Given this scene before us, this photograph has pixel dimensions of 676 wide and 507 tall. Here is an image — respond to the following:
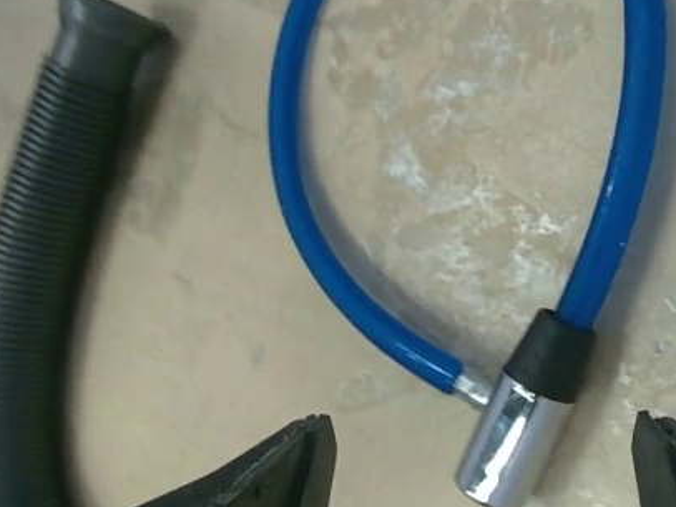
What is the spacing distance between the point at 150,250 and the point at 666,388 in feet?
0.93

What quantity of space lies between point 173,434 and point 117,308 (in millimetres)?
87

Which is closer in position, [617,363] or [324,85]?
[617,363]

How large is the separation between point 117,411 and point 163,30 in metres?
0.20

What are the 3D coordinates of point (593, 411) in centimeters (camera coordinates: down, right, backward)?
(4.9, 7.8, -21.2)

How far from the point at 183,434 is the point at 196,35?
8.02 inches

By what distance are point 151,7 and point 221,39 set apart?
78mm

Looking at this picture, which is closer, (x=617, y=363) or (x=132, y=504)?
(x=617, y=363)

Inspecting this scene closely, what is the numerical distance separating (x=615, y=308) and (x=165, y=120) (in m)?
0.28

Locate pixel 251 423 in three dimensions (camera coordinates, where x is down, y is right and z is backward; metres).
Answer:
(0.073, -0.036, -0.326)

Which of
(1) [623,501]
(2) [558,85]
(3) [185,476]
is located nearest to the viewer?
(1) [623,501]

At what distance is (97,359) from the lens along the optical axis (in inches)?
16.66

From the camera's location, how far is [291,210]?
30.6 centimetres

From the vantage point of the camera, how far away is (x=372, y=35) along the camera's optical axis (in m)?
0.31

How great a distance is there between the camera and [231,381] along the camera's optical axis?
339 mm

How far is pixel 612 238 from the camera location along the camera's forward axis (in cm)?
20.3

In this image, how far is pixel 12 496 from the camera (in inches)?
15.59

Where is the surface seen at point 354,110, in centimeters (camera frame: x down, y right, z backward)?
(-6.0, 0.8, -30.8)

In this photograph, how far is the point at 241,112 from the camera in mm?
364

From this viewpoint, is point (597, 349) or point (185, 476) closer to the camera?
point (597, 349)

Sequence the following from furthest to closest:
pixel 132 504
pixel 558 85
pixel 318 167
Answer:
1. pixel 132 504
2. pixel 318 167
3. pixel 558 85

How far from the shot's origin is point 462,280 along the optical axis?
0.838ft

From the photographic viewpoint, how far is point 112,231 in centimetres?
43.2
